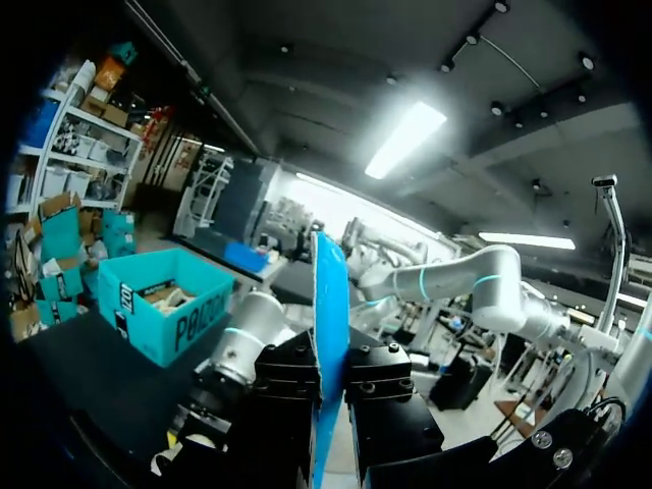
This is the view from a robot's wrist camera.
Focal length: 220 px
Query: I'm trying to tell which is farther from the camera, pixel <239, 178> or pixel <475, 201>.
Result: pixel <475, 201>
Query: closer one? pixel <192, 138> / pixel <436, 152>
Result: pixel <436, 152>
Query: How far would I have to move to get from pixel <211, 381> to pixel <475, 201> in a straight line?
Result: 4.50 meters
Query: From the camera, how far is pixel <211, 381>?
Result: 0.26 meters
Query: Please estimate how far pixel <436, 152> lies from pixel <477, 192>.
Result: 1.14 meters
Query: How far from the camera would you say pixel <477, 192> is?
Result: 3.12 meters
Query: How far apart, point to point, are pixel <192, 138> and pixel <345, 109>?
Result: 3.29 meters
